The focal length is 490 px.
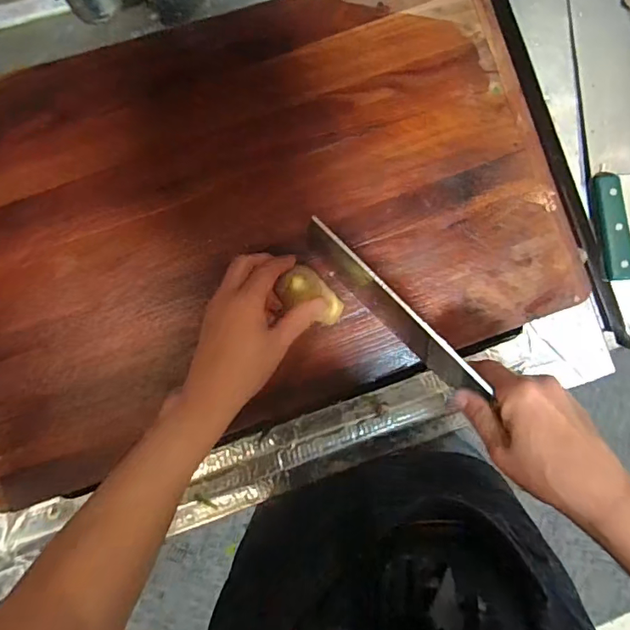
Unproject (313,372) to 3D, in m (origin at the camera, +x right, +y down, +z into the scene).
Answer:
(0.001, 0.054, 0.497)

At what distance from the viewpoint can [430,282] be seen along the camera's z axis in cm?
47.9

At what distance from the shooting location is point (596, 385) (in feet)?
4.38

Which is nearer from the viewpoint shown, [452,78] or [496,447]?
[496,447]

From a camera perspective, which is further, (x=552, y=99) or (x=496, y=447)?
(x=552, y=99)

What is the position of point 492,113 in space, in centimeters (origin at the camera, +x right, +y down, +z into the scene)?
(17.8, -20.2, 45.1)

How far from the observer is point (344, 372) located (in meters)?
0.50

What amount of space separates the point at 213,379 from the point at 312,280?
0.12 metres

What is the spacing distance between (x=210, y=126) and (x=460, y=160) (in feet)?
0.82

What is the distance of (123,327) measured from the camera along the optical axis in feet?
1.64

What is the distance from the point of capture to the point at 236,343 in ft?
1.29

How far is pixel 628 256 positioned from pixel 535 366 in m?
0.15

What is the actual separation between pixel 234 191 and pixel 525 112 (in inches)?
11.93

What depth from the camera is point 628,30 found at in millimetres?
449

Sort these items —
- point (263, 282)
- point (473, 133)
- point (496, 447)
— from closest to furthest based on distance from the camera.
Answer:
point (496, 447) < point (263, 282) < point (473, 133)

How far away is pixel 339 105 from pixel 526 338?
12.30 inches

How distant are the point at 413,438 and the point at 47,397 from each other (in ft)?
1.15

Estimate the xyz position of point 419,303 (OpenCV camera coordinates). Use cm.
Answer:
(10.6, -1.2, 48.2)

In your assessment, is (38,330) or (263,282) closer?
(263,282)

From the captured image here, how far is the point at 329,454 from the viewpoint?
518 mm

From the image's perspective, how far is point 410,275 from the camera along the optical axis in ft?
1.57

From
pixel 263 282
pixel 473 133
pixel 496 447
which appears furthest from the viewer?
pixel 473 133

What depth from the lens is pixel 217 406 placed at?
15.18 inches
